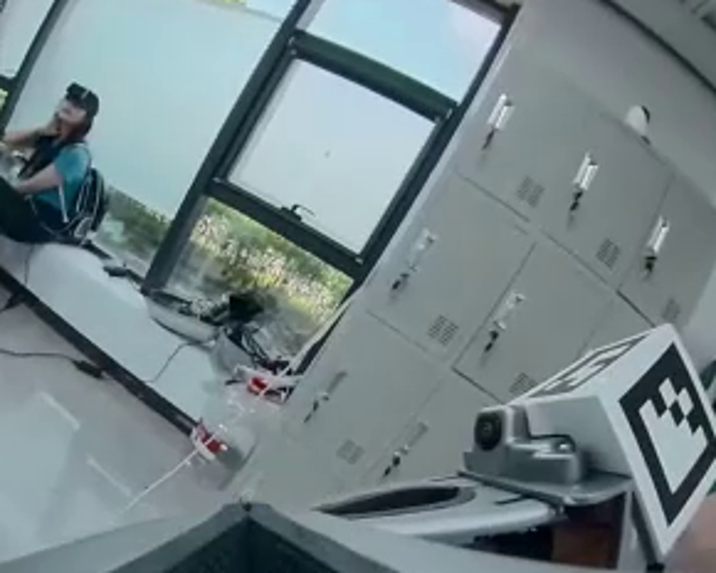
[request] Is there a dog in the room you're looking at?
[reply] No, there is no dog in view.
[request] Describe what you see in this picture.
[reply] A tilted view of a room shows a bank of grey lockers with keys in their locks, large dark-framed windows, someone sitting on a ledge by the glass, and a small camera device beside a white block with a black-and-white marker in the foreground.
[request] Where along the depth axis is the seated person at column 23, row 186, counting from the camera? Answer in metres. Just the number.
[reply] 1.3
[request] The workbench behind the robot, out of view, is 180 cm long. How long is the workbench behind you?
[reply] The workbench behind me is 180 cm long.
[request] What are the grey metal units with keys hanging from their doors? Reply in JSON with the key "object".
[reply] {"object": "lockers"}
